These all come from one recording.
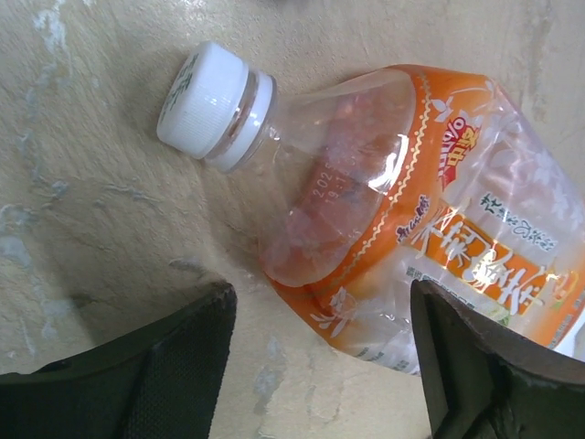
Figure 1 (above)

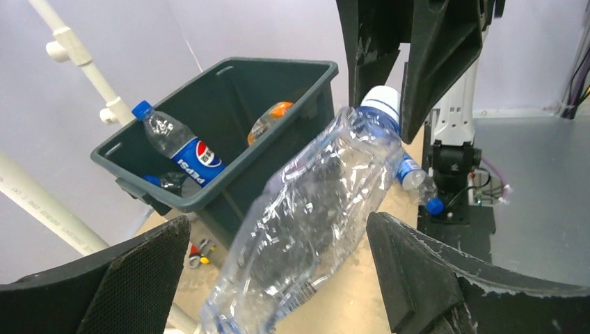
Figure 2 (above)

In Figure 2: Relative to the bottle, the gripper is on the right.
